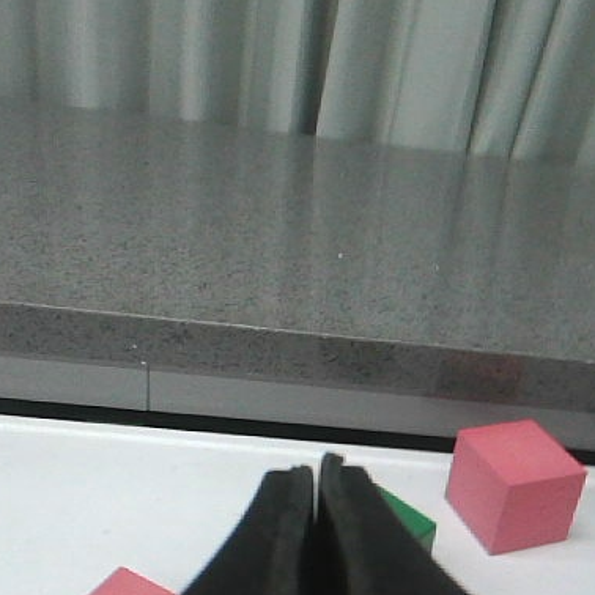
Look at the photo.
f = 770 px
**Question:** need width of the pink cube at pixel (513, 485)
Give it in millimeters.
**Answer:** 95

